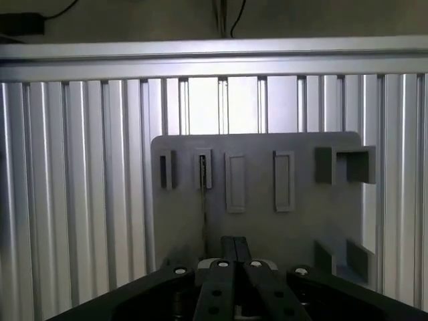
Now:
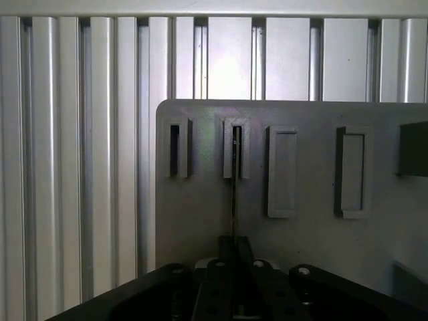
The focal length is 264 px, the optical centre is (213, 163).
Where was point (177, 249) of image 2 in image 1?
[172, 235]
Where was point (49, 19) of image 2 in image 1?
[81, 82]
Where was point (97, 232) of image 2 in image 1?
[117, 226]
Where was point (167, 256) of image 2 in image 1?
[165, 240]
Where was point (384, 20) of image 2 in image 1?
[308, 76]
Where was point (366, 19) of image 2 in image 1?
[295, 76]
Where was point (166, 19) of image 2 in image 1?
[159, 79]
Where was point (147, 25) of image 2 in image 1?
[147, 83]
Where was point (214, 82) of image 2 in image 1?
[194, 119]
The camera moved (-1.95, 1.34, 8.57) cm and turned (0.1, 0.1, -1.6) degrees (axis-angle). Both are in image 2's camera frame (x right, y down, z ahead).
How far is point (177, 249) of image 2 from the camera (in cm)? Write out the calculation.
In image 1: (172, 235)
Lens distortion: small
Without the rotation = (172, 235) rotated by (-0.1, -0.1, 1.6) degrees = (170, 234)
Parallax in y = 234 − 249 = -15 px
Pixels from centre = 234 − 163 = 71 px
Depth = (focal length × move down − pixels from centre × move ahead) ÷ parallax = (264 × 1.34 − 71 × 8.57) ÷ (-15) = (353.76 − 608.47) ÷ (-15) = -254.71 ÷ (-15) = 17.0 cm
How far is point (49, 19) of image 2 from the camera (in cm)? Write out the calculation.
In image 1: (81, 82)
Lens distortion: small
Without the rotation = (81, 82) rotated by (-0.1, -0.1, 1.6) degrees = (83, 79)
Parallax in y = 79 − 19 = 60 px
Pixels from centre = 79 − 163 = -84 px
Depth = (focal length × move down − pixels from centre × move ahead) ÷ parallax = (264 × 1.34 − (-84) × 8.57) ÷ 60 = (353.76 − (-719.88)) ÷ 60 = 1073.64 ÷ 60 = 17.9 cm
